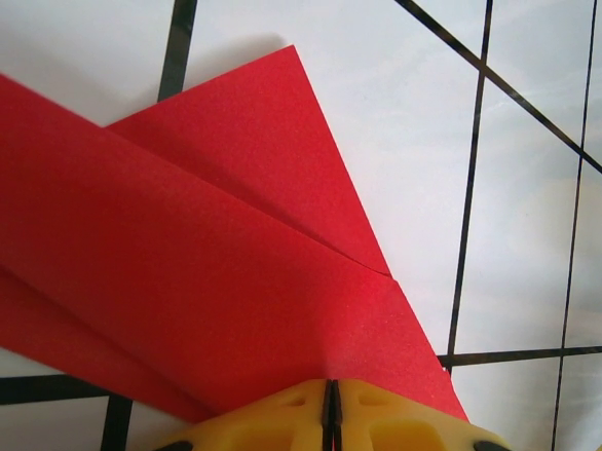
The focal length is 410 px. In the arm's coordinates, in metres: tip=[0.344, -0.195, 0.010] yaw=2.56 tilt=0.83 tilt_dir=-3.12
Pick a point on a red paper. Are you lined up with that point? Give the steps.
Red paper: pixel (236, 290)
Going straight down, the gripper lands at: (320, 391)
Error right in the image: about -0.025 m
Error up in the image: about 0.027 m
Image right, in the arm's axes = (cos(yaw), sin(yaw)) = (cos(2.56), sin(2.56)) = (-0.836, 0.549)
Image up, in the arm's axes = (-sin(yaw), cos(yaw)) = (-0.549, -0.836)
Move = error right * image right + error up * image up = -0.025 * (-0.836, 0.549) + 0.027 * (-0.549, -0.836) = (0.006, -0.036) m
Goal = tip + move = (0.344, -0.195) + (0.006, -0.036) = (0.350, -0.231) m
Length of the move = sqrt(0.006^2 + (-0.036)^2) = 0.036 m
Lined up (within 0.02 m)? 0.036 >= 0.02, so no
